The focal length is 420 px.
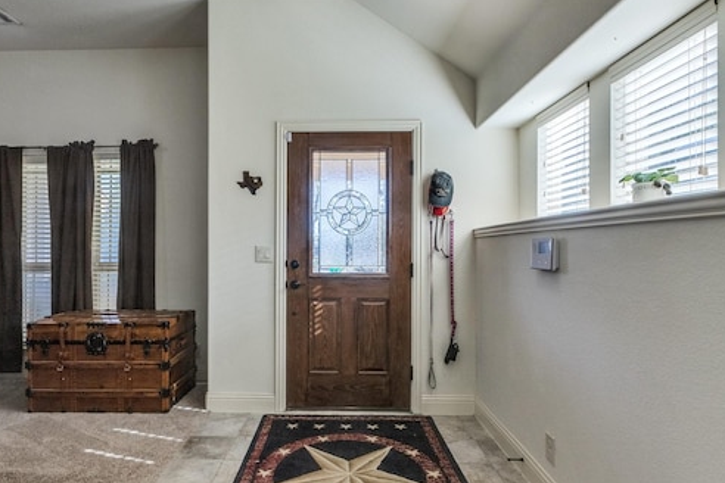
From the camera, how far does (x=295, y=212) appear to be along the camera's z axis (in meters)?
3.05

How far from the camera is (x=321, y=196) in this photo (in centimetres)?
307

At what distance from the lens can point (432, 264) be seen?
3.12m

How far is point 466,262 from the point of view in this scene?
10.3 ft

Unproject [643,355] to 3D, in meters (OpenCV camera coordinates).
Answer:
(0.89, 0.37, 1.42)

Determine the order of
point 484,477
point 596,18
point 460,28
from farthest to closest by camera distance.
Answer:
point 460,28 > point 484,477 > point 596,18

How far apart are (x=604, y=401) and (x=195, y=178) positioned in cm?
335

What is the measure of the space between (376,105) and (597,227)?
1.88 meters

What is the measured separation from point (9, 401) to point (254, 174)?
2.56 m

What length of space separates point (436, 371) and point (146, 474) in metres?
1.95

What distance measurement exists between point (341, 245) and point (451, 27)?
5.39 ft

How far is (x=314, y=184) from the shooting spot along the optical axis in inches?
121

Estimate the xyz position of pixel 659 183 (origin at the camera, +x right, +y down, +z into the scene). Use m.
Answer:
(1.11, -0.22, 1.66)

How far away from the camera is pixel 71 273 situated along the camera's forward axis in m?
3.49

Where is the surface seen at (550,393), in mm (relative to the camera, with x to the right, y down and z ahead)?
(867, 709, 2037)

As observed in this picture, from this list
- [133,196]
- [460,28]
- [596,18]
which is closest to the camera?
[596,18]

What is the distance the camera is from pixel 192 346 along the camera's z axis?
11.3 ft

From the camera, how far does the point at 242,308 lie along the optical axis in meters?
3.04

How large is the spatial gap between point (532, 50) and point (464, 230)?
127 centimetres

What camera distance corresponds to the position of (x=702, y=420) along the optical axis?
1189 mm

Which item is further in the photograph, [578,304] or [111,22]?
[111,22]

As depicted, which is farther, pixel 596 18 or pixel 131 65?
pixel 131 65

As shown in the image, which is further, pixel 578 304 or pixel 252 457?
pixel 252 457
